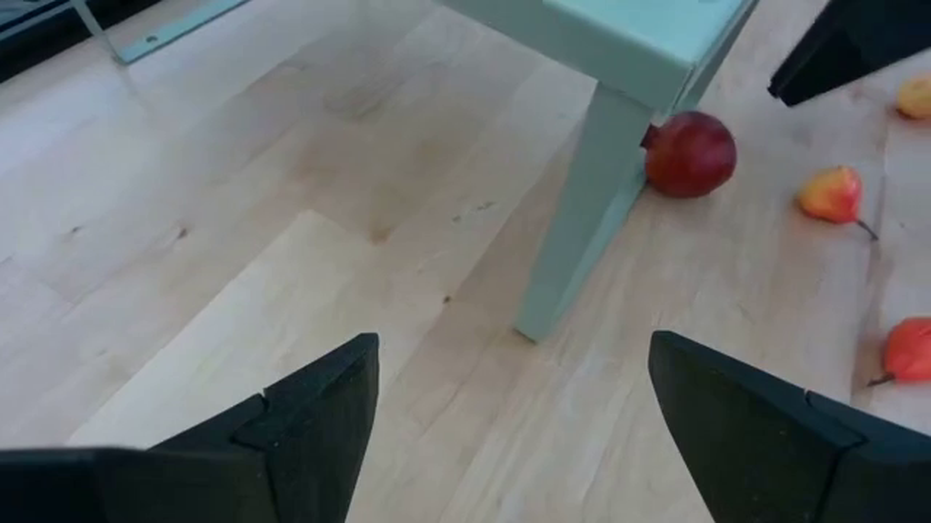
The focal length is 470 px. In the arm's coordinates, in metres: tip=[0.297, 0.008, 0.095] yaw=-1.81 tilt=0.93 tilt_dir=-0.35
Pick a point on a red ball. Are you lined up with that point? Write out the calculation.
Red ball: at (690, 146)
Where the gripper would land if it went straight down: (459, 444)
Gap right in the image: about 0.113 m
Gap up in the image: about 0.143 m
Image right, in the arm's axes = (cos(yaw), sin(yaw)) = (cos(-1.81), sin(-1.81)) = (-0.237, -0.972)
Image up, in the arm's axes = (-sin(yaw), cos(yaw)) = (0.972, -0.237)
Move = gap right * image right + gap up * image up = 0.113 * (-0.237, -0.972) + 0.143 * (0.972, -0.237) = (0.112, -0.144) m
Goal = tip + move = (0.297, 0.008) + (0.112, -0.144) = (0.409, -0.136) m
Length of the move = sqrt(0.112^2 + (-0.144)^2) = 0.182 m
Lined up (within 0.02 m)? 0.182 >= 0.02, so no
